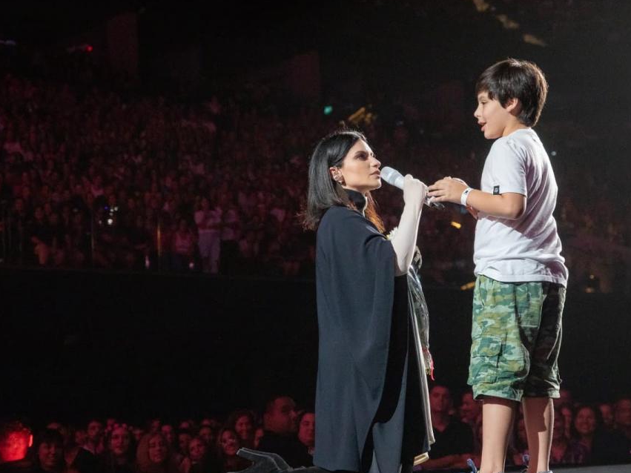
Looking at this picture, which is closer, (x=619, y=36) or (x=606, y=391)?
(x=606, y=391)

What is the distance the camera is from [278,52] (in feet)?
55.6

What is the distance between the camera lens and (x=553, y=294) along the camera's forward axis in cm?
331

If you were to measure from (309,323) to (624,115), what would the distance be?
11665 millimetres

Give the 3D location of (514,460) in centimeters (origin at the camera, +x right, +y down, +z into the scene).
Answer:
(155, 174, 811)

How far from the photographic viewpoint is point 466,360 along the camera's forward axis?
31.5 ft

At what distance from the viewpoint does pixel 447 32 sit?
16.3m

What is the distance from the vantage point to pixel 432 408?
7501 millimetres

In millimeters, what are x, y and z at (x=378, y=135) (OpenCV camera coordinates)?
(812, -1304, 13551)

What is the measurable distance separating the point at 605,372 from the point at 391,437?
8078 mm

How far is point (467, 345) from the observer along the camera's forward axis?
972cm

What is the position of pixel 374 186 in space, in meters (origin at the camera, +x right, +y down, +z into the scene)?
(0.19, -0.16, 3.38)

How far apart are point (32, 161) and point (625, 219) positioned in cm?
698

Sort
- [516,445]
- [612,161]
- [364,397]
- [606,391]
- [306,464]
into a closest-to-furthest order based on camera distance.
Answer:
[364,397], [306,464], [516,445], [606,391], [612,161]

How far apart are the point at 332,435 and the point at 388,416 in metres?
0.19

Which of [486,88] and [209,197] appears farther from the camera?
[209,197]

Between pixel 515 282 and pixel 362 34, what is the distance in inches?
522

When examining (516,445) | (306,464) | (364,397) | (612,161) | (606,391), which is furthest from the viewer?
(612,161)

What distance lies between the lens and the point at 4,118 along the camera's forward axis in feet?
30.6

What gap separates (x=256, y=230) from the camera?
8991 mm

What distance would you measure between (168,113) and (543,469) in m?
8.49

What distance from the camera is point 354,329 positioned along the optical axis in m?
3.24

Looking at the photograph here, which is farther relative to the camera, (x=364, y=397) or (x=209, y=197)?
(x=209, y=197)
